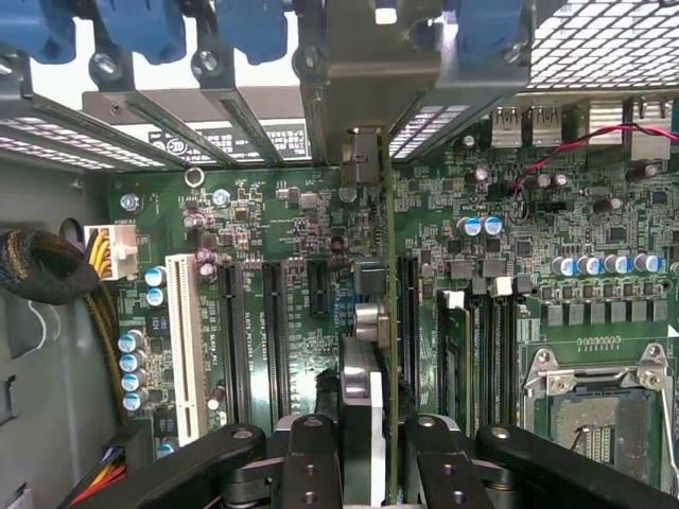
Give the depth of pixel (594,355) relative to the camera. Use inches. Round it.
It's 8 in away.

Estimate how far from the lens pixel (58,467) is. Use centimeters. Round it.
About 16 cm.

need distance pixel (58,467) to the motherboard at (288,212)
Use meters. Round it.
About 0.14 m, straight-line.

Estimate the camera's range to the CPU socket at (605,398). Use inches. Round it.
That's 8 in.

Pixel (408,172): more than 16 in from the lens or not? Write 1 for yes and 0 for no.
0

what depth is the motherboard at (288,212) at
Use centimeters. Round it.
The camera is 19 cm from the motherboard at (288,212).

